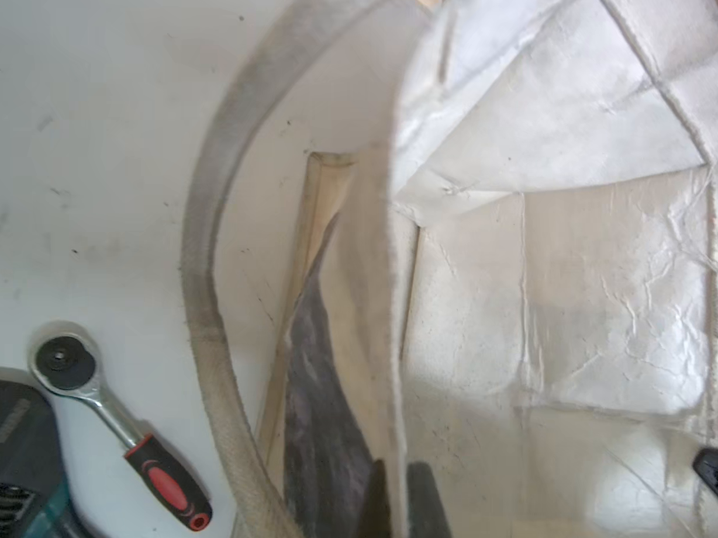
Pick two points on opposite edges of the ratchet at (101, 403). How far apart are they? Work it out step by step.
True size ≈ 14.5 cm
Edge pixels: (45, 337), (206, 525)
Size in pixels = sqrt((206 - 45)^2 + (525 - 337)^2) = 248 px
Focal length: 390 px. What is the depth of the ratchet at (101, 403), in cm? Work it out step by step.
Depth = focal length * true size / size in pixels = 390 * 14.5 / 248 = 22.8 cm
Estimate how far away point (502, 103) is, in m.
0.19
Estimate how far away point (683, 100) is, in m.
0.18
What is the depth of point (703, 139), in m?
0.20
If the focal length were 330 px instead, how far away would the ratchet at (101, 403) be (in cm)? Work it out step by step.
Depth = focal length * true size / size in pixels = 330 * 14.5 / 248 = 19.3 cm
